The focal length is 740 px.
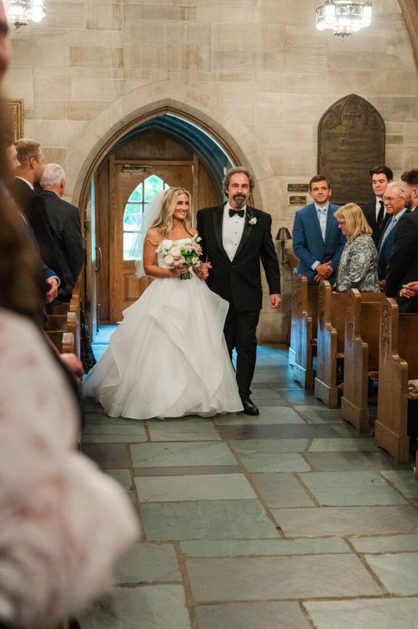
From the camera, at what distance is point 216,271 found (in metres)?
5.98

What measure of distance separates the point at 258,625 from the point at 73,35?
8.11 meters

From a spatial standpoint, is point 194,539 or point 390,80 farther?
point 390,80

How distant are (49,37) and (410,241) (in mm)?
5925

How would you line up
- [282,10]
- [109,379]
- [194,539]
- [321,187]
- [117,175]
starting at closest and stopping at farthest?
[194,539] < [109,379] < [321,187] < [282,10] < [117,175]

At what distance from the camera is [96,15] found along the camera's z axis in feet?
29.9

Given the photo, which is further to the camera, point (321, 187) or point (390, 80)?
point (390, 80)

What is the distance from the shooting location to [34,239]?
220cm

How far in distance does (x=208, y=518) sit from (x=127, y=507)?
2863 millimetres

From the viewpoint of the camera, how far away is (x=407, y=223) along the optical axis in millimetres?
5109

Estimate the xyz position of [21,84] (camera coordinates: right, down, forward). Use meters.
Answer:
(-2.29, -2.81, 9.09)

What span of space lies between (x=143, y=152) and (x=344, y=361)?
6518 mm

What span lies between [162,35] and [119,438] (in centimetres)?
599

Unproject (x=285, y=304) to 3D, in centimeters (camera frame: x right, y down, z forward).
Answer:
(100, -12, 971)

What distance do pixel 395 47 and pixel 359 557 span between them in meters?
8.10

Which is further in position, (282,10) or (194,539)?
(282,10)

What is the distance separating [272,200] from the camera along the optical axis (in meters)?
9.57

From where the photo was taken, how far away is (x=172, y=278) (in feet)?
19.4

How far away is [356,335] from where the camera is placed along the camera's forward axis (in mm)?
5465

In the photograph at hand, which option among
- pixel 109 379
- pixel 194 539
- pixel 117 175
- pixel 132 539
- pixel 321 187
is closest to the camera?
pixel 132 539

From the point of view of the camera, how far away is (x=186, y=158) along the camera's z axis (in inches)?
457

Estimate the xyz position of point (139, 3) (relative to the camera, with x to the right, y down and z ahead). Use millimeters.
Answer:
(-855, -3833, 9164)

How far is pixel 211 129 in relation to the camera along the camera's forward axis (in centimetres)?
957
